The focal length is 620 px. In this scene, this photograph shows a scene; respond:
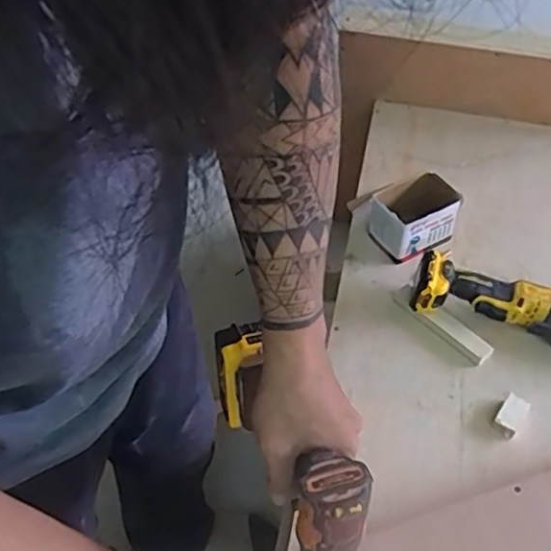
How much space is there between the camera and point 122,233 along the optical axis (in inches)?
12.28

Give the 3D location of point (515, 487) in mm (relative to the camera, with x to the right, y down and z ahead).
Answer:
(287, 253, 697)

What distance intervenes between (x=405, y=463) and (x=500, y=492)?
12.3cm

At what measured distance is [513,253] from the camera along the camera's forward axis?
1.044 metres

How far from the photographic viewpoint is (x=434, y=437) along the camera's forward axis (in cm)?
80.1

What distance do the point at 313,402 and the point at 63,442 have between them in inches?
8.79

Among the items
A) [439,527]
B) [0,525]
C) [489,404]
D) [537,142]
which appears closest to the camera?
[0,525]

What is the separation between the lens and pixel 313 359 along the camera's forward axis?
49.4cm

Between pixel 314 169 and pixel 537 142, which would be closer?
pixel 314 169

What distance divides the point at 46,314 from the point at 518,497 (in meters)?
0.599

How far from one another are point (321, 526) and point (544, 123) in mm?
1172

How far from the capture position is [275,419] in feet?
1.585

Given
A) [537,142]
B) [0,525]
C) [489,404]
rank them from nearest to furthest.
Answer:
1. [0,525]
2. [489,404]
3. [537,142]

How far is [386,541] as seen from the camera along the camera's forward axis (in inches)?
26.43

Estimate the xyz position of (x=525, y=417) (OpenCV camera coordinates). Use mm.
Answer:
(343, 195, 809)

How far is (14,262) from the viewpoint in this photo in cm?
30.1

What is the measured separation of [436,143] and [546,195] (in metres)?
0.235

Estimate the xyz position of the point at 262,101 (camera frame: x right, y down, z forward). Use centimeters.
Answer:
(-0.6, -11.0, 42.5)

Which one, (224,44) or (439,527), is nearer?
(224,44)

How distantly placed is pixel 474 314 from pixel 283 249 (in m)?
0.568

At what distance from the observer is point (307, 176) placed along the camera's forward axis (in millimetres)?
445

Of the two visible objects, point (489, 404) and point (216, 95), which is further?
point (489, 404)

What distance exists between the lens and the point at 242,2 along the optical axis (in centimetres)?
40.5
